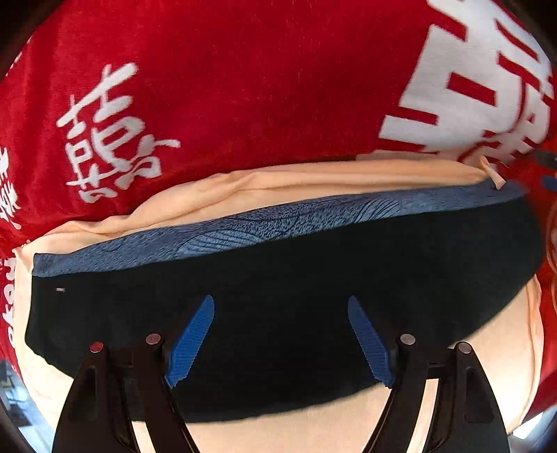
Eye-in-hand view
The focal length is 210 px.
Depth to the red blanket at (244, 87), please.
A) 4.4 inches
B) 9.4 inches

A

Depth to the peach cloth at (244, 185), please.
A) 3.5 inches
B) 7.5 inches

B

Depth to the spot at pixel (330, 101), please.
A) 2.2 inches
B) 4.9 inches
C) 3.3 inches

B

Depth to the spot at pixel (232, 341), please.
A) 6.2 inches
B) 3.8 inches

A

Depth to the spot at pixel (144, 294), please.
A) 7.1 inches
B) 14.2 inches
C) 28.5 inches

A

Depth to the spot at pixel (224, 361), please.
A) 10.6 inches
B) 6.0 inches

B

